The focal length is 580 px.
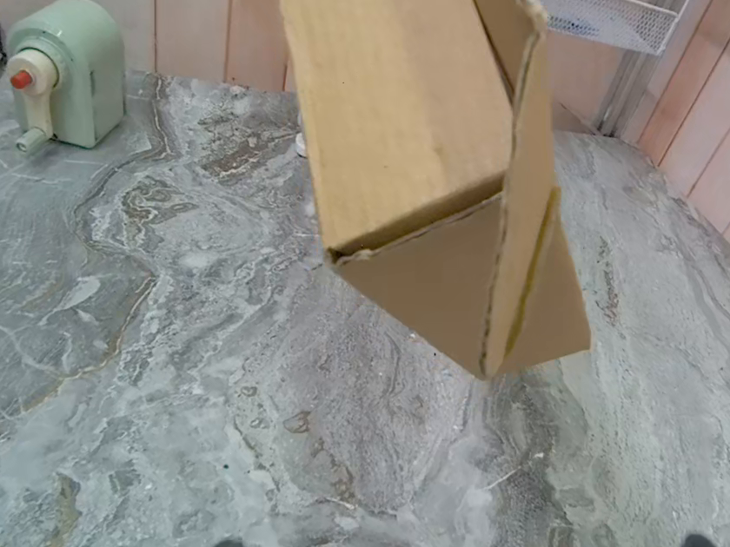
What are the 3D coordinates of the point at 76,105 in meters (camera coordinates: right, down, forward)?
(-0.207, -0.118, 0.469)

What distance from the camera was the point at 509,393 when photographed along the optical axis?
15.14 inches

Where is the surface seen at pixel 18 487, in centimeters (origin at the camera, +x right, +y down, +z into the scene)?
(-15.2, 8.9, 30.1)

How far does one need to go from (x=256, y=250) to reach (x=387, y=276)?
0.325 meters

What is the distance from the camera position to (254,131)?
1.847 ft

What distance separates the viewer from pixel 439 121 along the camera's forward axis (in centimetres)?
12.1

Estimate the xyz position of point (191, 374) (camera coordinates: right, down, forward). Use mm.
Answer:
(-94, 52, 358)

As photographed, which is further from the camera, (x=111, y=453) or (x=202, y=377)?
(x=202, y=377)

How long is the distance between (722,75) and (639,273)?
1.059ft

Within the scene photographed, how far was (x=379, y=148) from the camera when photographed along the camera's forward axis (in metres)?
0.126

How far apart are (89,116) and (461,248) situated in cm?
43.2

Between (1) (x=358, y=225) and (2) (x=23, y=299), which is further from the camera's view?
(2) (x=23, y=299)

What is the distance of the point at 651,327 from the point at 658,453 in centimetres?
12.6

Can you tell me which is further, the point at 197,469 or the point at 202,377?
the point at 202,377

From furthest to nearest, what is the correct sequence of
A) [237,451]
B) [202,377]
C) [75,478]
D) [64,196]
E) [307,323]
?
[64,196] → [307,323] → [202,377] → [237,451] → [75,478]

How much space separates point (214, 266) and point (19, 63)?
182 millimetres

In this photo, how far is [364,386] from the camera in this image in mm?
371

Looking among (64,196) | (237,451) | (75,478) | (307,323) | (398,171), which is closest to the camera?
(398,171)

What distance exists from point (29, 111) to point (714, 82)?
71.3 cm

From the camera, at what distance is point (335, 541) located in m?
0.300

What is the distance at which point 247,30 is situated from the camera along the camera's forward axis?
2.185ft

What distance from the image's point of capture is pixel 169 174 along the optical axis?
48.9 centimetres

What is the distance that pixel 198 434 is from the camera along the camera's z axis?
33.2 cm
